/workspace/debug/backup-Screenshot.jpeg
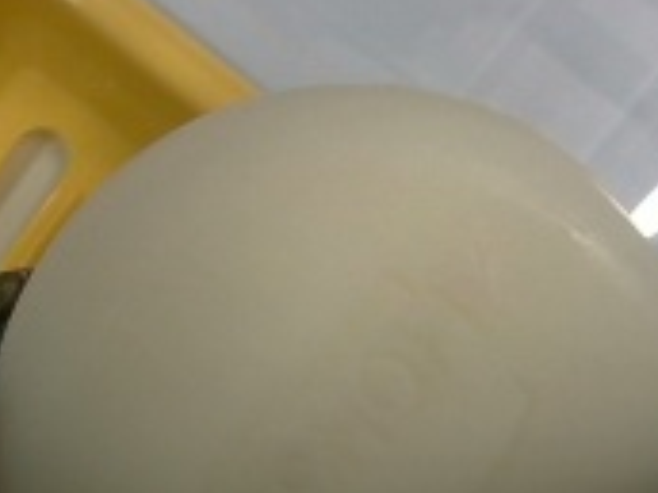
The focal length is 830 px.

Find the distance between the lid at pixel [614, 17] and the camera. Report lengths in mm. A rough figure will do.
158 millimeters

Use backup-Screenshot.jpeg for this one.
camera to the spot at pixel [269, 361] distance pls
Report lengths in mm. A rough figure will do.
68 millimeters

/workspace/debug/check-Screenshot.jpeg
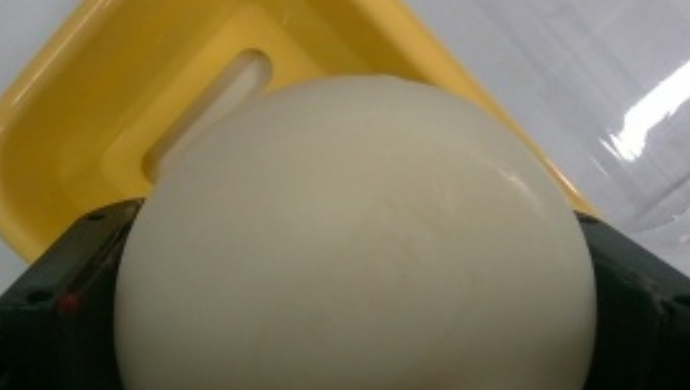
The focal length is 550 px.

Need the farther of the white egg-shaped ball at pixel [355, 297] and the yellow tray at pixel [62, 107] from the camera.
The yellow tray

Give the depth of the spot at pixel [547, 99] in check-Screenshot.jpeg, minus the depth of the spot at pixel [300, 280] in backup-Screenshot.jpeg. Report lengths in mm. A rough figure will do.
79 millimeters

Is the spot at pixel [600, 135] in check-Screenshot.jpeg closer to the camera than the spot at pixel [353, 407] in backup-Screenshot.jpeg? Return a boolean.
False

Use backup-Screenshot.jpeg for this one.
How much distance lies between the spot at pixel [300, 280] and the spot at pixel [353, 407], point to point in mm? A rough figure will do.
11 millimeters

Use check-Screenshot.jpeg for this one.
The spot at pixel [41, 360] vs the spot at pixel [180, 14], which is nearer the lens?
The spot at pixel [41, 360]

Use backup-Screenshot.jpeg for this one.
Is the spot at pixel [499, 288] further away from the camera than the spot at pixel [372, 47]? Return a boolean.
False

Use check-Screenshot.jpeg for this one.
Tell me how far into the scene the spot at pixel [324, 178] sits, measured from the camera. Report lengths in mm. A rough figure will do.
67 millimeters

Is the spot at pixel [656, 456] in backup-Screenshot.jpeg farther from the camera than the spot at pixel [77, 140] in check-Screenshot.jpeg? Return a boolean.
False

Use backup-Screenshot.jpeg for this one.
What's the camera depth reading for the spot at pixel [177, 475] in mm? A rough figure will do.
69 millimeters

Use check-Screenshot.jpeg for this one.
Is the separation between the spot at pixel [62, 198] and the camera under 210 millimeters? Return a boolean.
True

